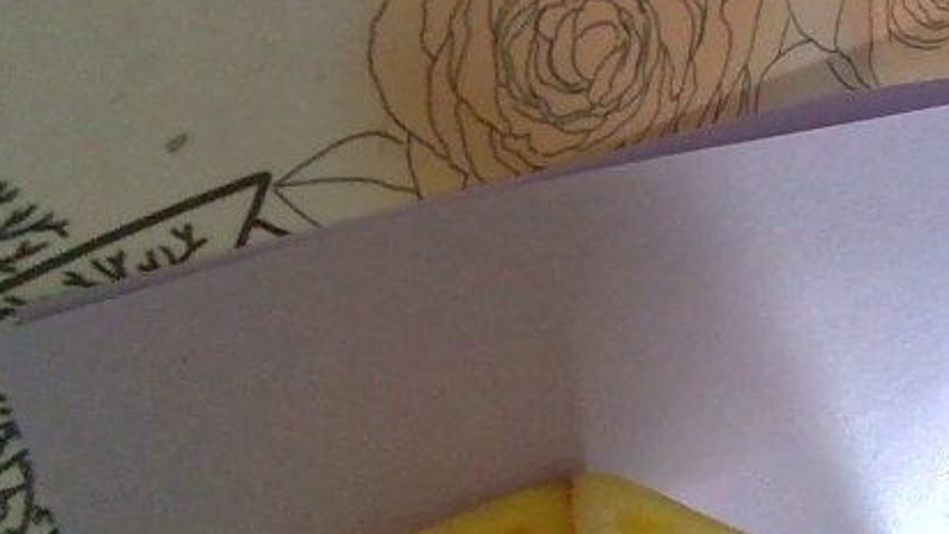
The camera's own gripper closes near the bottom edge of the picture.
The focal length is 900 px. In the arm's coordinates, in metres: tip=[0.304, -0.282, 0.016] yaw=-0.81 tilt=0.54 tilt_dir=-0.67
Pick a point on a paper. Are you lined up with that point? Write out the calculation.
Paper: at (729, 321)
Where the gripper would land: (570, 519)
Offset right in the image ≈ 0.017 m
Offset up in the image ≈ 0.020 m
Image right, in the arm's axes = (cos(yaw), sin(yaw)) = (cos(-0.81), sin(-0.81)) = (0.689, -0.724)
Image up, in the arm's axes = (-sin(yaw), cos(yaw)) = (0.724, 0.689)
Move = offset right × image right + offset up × image up = 0.017 × (0.689, -0.724) + 0.020 × (0.724, 0.689) = (0.026, 0.001) m
Target = tip + move = (0.304, -0.282) + (0.026, 0.001) = (0.330, -0.281) m
Length of the move = √(0.026² + 0.001²) = 0.026 m
Lined up (within 0.02 m)? 0.026 ≥ 0.02, so no
